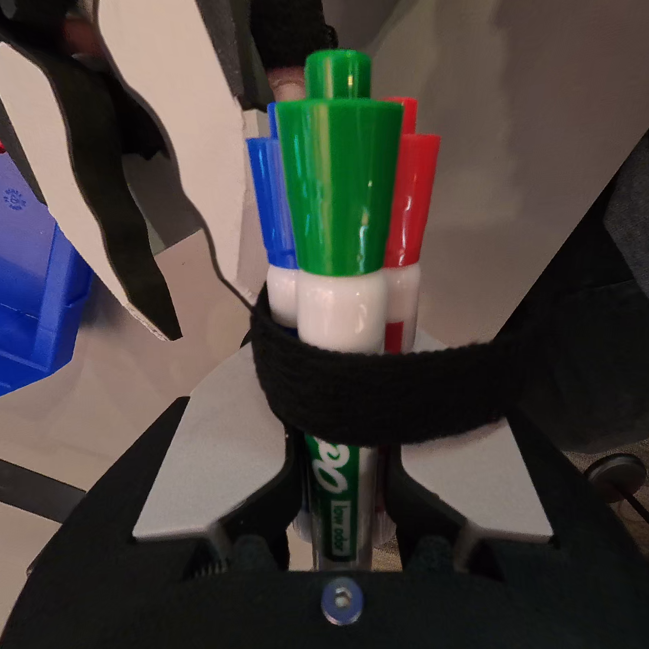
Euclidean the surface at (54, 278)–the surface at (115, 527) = 25.7cm
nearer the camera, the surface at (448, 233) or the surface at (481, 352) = the surface at (481, 352)
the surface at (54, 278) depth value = 25.9cm
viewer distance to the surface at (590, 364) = 36.4cm
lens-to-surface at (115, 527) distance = 6.1cm
